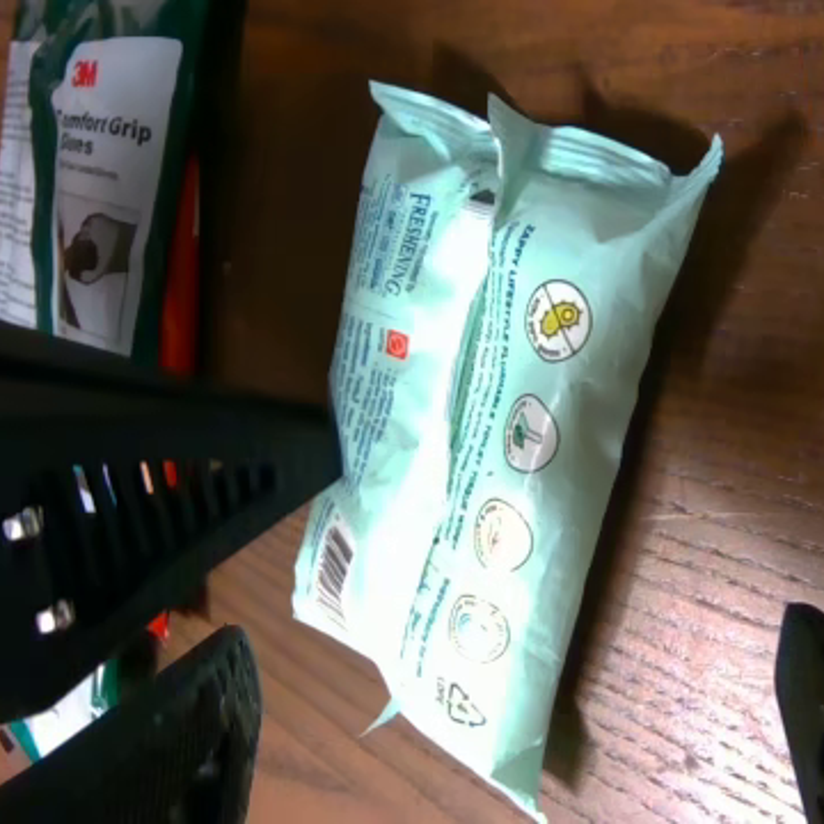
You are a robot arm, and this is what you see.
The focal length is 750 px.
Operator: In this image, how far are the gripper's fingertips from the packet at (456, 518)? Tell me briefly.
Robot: My estimate: 43 mm.
